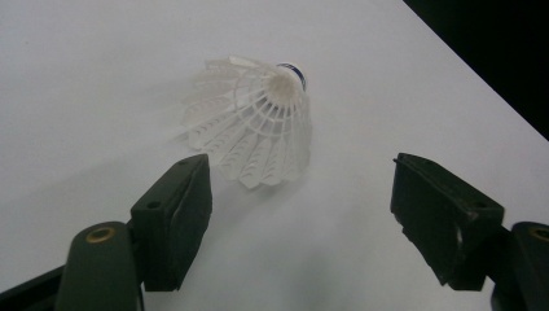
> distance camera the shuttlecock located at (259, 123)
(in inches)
7 in
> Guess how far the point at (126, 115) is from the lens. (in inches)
5 in
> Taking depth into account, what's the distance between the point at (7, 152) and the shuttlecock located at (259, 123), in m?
0.11 m
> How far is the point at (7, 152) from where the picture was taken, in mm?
112 mm
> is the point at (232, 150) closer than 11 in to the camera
yes
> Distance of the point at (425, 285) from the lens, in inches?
6 in
